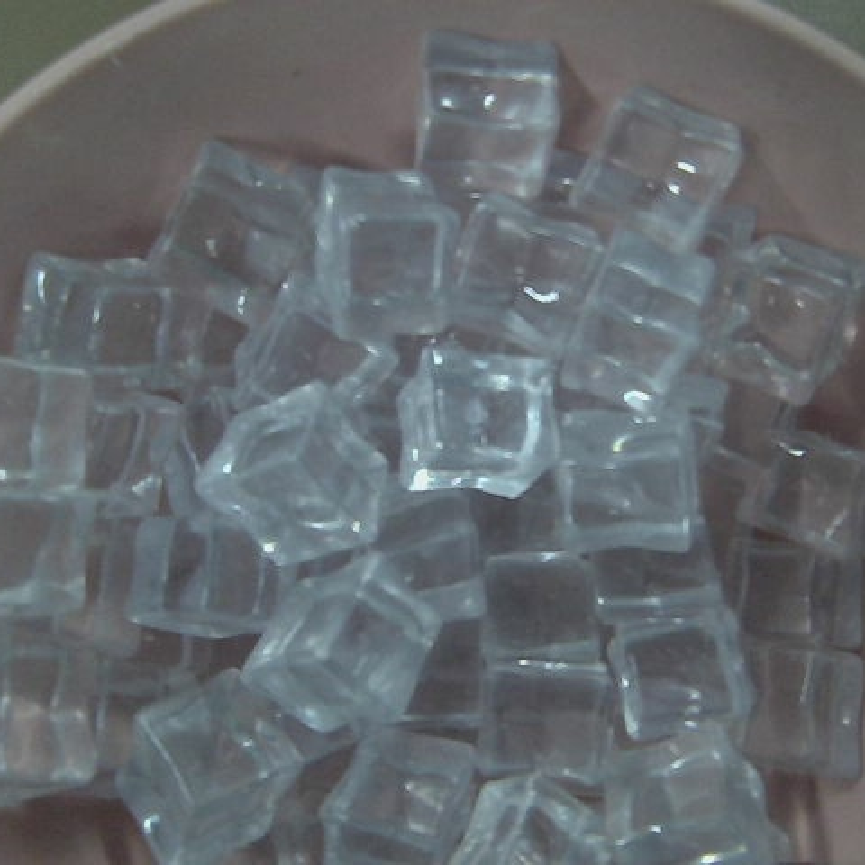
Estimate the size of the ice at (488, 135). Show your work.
Physical size: about 2.5 cm
Endpoints: (484, 190), (495, 39)
Apparent size = sqrt((495 - 484)^2 + (190 - 39)^2) = 151 px
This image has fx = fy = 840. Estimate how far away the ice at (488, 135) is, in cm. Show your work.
Distance = focal length * physical size / apparent size = 840 * 2.5 / 151 = 13.9 cm
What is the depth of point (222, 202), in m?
0.153
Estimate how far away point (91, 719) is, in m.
0.137
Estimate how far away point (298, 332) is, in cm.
15.1
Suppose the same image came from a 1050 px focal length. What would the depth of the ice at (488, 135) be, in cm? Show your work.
Distance = focal length * physical size / apparent size = 1050 * 2.5 / 151 = 17.4 cm
